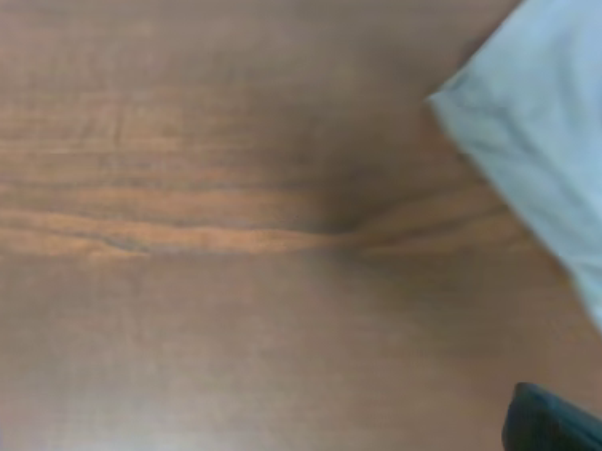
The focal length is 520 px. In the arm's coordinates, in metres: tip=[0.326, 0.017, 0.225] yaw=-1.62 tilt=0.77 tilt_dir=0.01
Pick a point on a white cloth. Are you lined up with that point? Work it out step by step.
White cloth: pixel (601, 107)
Where the gripper would land if lowered vertically: (268, 418)
Gap right in the picture ~ 0.226 m
Gap up in the picture ~ 0.199 m
Picture right, in the arm's axes = (cos(yaw), sin(yaw)) = (cos(-1.62), sin(-1.62)) = (-0.049, -0.999)
Picture up, in the arm's axes = (-sin(yaw), cos(yaw)) = (0.999, -0.049)
Move = gap right * picture right + gap up * picture up = 0.226 * (-0.049, -0.999) + 0.199 * (0.999, -0.049) = (0.188, -0.236) m
New position = tip + move = (0.326, 0.017) + (0.188, -0.236) = (0.514, -0.219) m
Distance to move = sqrt(0.188**2 + (-0.236)**2) = 0.302 m
Lined up (within 0.02 m)? 0.302 >= 0.02, so no
